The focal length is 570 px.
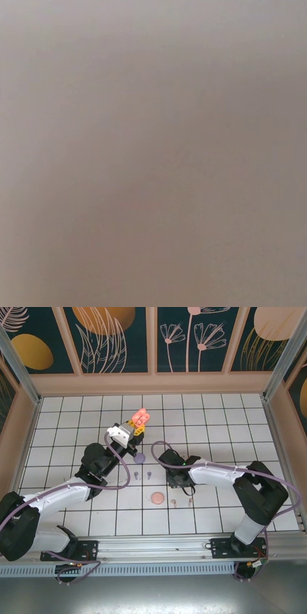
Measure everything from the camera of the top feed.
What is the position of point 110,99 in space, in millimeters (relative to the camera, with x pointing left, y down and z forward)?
(9, -10, 113)

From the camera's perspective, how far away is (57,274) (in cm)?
11.1

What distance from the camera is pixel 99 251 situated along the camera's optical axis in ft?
0.369

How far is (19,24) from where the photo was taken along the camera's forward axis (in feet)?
0.365

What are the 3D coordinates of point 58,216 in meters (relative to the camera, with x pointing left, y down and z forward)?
(0.019, 0.012, 0.111)

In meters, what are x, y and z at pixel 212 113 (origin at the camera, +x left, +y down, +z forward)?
(-0.011, -0.008, 0.116)

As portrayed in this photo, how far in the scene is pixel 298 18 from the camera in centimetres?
11.9

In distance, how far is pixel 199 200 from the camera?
0.115 meters

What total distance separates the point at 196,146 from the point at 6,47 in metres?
0.042

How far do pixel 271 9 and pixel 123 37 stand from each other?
0.029m

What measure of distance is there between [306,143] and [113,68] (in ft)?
0.135

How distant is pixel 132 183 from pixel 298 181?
0.033 metres

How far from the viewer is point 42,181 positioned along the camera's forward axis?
4.38 inches

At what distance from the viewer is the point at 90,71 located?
113 millimetres

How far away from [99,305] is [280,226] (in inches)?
1.56

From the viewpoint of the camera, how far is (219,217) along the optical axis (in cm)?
11.6

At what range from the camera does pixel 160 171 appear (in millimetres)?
114
